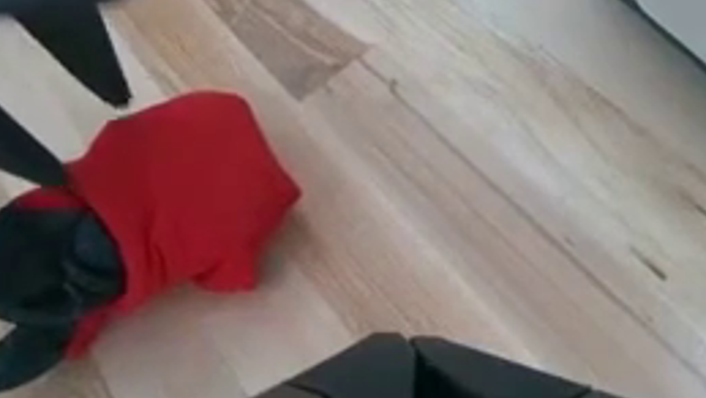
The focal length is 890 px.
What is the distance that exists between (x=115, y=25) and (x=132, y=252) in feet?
0.574

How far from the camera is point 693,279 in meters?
0.294

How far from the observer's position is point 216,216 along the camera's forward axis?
32.2 centimetres

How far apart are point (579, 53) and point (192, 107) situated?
0.507 feet

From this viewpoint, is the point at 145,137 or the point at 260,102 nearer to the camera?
the point at 145,137

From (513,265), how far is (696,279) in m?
0.060

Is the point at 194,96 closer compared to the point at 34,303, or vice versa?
the point at 34,303

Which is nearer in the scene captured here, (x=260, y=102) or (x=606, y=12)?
(x=606, y=12)

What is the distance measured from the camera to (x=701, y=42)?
0.303 metres

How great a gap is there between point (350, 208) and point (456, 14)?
0.101 metres

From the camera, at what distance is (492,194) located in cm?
33.4

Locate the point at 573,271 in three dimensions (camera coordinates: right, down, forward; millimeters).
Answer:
(76, 25, 308)

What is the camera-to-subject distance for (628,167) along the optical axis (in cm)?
32.2

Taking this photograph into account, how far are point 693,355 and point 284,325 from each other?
14.2cm

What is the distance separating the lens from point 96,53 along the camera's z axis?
12.25 inches

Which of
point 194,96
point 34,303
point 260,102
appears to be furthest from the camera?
point 260,102

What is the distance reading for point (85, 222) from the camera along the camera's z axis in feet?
1.045

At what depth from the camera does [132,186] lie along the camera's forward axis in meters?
0.322

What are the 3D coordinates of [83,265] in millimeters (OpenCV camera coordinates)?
(-98, 24, 317)

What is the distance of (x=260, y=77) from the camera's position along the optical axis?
40.1 cm

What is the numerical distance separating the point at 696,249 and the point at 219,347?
6.84 inches

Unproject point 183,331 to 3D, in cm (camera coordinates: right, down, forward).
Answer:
(-6.6, 5.2, 34.3)

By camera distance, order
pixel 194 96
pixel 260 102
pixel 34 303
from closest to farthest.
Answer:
pixel 34 303, pixel 194 96, pixel 260 102
